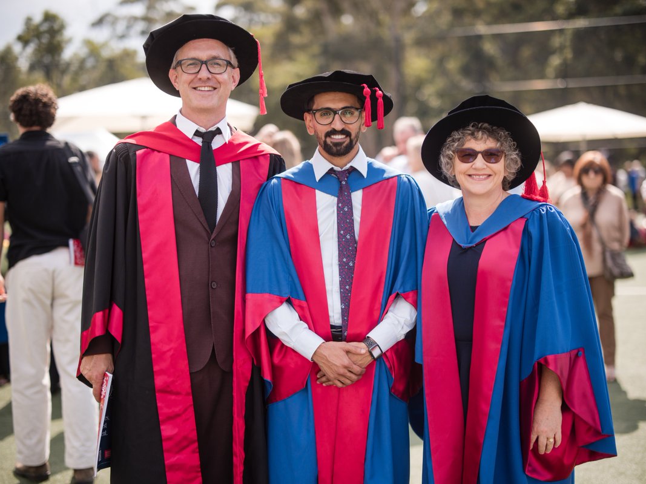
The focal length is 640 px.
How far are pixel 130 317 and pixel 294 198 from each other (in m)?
0.89

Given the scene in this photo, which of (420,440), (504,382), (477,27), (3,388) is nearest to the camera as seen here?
(504,382)

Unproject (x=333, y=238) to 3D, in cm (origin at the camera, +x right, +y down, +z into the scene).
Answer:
(4, -2, 275)

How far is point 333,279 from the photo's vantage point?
107 inches

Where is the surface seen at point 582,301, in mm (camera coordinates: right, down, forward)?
(1001, 230, 2458)

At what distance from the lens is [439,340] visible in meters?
2.57

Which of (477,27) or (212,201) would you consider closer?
(212,201)

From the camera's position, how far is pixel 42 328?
377 cm

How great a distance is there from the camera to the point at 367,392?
2.69 m

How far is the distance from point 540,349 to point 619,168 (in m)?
21.5

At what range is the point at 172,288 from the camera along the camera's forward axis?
8.93 ft

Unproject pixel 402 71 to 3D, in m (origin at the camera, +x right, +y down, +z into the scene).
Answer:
(1.93, -4.13, 15.35)

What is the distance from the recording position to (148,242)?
274cm

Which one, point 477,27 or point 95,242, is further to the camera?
point 477,27

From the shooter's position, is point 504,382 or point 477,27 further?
point 477,27

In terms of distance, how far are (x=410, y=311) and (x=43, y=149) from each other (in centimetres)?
249

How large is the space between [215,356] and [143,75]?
71.1 ft

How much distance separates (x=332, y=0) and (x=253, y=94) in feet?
17.5

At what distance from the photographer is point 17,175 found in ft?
12.3

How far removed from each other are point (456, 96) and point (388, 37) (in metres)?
5.46

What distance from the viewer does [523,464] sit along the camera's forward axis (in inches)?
97.9

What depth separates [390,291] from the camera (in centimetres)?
274

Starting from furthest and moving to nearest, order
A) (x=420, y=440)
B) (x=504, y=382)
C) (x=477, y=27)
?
(x=477, y=27) → (x=420, y=440) → (x=504, y=382)
